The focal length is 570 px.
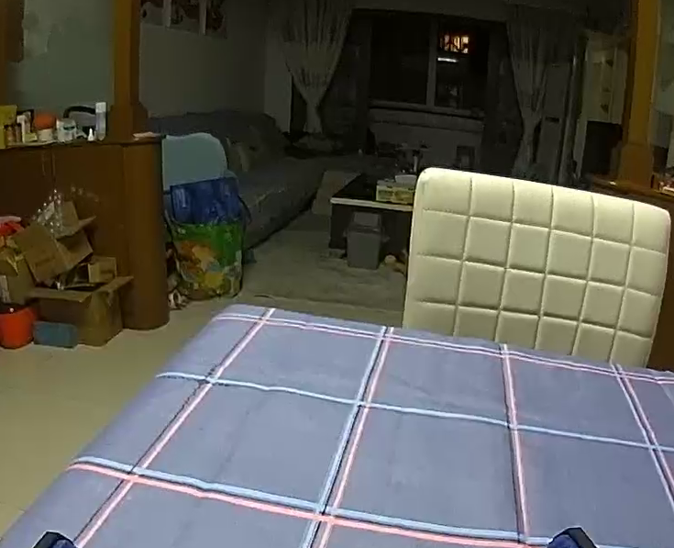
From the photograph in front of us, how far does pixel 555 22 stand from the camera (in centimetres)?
510.5

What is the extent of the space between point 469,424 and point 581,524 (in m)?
0.159

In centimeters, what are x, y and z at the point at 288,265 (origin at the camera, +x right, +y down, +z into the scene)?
(-29.6, -5.3, 347.7)

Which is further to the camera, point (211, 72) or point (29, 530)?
point (211, 72)

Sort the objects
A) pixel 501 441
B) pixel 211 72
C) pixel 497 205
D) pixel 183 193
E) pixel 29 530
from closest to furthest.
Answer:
pixel 29 530
pixel 501 441
pixel 497 205
pixel 183 193
pixel 211 72

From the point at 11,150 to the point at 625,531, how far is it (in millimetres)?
2771

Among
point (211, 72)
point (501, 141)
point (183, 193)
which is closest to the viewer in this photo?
point (183, 193)

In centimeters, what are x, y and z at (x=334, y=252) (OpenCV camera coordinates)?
(-1.8, -14.2, 378.6)

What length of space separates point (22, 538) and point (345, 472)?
26.3 cm

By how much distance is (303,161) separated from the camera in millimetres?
5510

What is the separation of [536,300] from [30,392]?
1900 millimetres

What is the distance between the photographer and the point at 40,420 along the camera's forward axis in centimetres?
175.4

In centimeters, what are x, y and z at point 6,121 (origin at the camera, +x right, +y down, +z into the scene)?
(-158.4, -82.5, 238.5)

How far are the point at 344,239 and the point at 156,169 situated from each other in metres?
1.560

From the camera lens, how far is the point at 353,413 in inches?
20.90

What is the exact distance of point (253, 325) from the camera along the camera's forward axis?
2.349 feet

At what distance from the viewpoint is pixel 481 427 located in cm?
52.2

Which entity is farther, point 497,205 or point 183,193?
point 183,193

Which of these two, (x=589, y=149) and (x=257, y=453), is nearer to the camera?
(x=257, y=453)

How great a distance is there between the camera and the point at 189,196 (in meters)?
2.775

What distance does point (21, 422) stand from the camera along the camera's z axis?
5.684ft

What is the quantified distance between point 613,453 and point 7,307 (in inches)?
97.17

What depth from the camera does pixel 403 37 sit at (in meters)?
5.609
